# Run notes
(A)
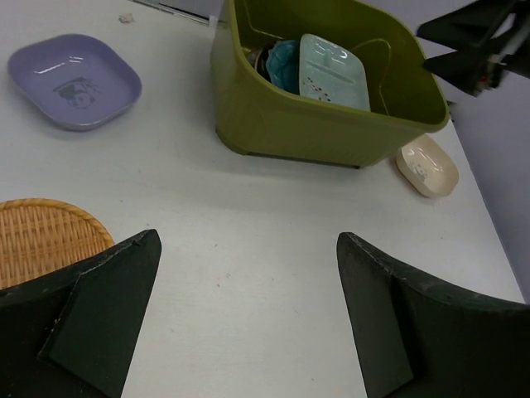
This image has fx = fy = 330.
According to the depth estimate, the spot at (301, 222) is 0.529 m from the camera.
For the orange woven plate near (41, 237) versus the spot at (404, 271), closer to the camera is the spot at (404, 271).
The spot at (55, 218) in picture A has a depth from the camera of 0.369 m.
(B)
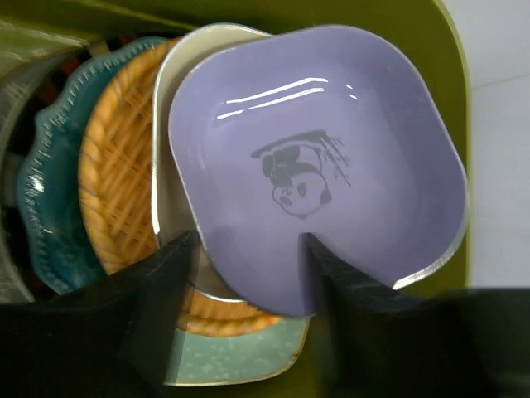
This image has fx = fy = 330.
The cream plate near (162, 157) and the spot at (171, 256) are 0.054 m apart.
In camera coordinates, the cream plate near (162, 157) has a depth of 0.150 m.
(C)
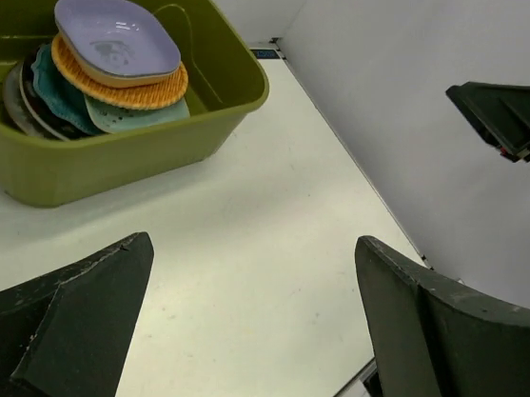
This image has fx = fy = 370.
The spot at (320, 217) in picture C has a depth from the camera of 0.719 m.
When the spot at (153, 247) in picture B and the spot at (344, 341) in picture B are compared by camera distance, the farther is the spot at (153, 247) in picture B.
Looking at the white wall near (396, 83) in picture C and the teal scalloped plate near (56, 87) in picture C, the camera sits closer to the teal scalloped plate.
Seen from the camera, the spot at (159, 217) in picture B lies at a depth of 0.146 m.
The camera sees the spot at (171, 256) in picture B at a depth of 0.115 m.
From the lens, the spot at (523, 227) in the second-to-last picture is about 0.526 m away.
